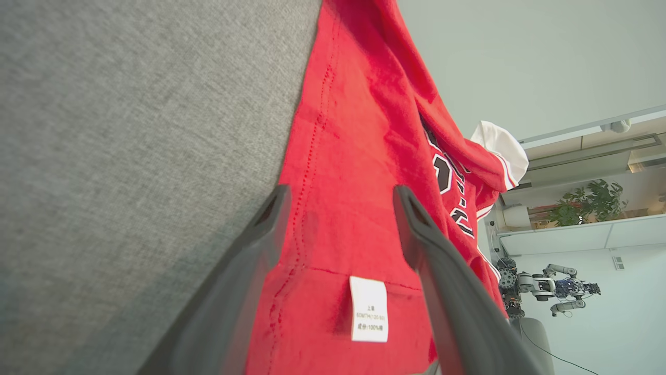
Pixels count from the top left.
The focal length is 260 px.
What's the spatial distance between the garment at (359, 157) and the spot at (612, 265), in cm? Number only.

373.7

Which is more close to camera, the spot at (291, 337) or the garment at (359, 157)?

spot at (291, 337)

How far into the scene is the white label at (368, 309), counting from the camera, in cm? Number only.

13.1

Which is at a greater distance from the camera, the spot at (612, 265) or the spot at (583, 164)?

spot at (583, 164)

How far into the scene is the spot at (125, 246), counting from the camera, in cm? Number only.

7.1

